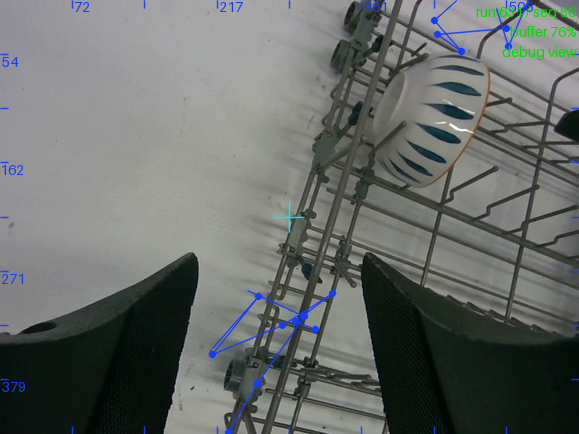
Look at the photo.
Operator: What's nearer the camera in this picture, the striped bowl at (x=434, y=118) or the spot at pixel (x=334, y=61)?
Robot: striped bowl at (x=434, y=118)
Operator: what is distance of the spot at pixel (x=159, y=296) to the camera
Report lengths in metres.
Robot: 0.103
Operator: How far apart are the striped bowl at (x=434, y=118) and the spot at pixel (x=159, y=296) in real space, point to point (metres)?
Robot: 0.225
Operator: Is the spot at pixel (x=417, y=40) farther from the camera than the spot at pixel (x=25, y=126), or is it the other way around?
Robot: spot at pixel (x=417, y=40)
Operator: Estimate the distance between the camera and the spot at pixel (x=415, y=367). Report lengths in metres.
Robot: 0.070
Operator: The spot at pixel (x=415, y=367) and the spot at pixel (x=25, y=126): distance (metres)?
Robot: 0.373
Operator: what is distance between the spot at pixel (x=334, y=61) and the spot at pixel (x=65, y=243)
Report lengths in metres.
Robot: 0.315
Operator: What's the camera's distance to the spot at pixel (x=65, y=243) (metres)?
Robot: 0.309
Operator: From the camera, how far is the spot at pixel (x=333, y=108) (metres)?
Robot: 0.340
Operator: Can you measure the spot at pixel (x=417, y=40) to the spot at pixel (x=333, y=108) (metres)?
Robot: 0.165
